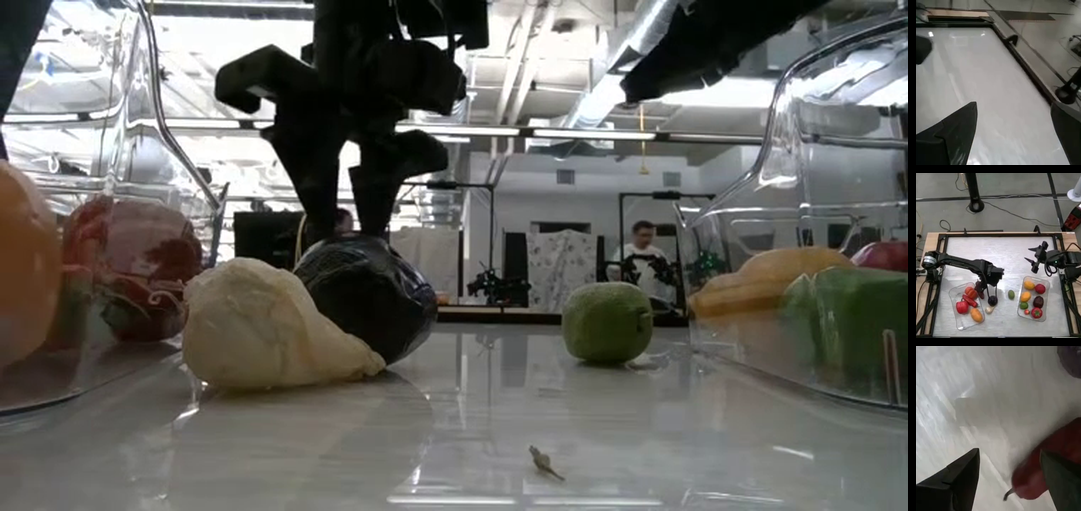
Between the point at (924,432) and the dark red chili @ (1063,451), the distance is 6.5 inches.
The direct distance between the point at (1028,385) and the point at (984,432) works out to 3.0 inches.
The point at (1062,430) and the point at (1032,414) sit about 1.5 inches from each other.
The image puts the dark red chili @ (1063,451) at a depth of 6.4 inches.
The point at (1001,435) is at a depth of 7.3 inches.
